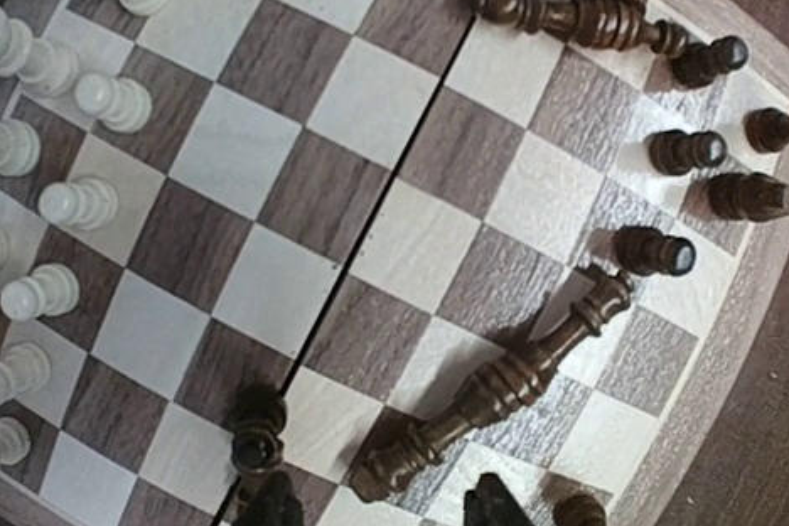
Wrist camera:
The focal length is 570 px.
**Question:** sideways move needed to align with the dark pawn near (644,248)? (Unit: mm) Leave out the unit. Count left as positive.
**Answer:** -76

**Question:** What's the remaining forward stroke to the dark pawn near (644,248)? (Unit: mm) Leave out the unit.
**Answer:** 73

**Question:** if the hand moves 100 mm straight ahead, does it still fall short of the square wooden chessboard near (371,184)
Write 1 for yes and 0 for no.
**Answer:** 0

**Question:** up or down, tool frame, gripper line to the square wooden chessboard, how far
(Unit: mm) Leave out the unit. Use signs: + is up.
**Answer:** +25

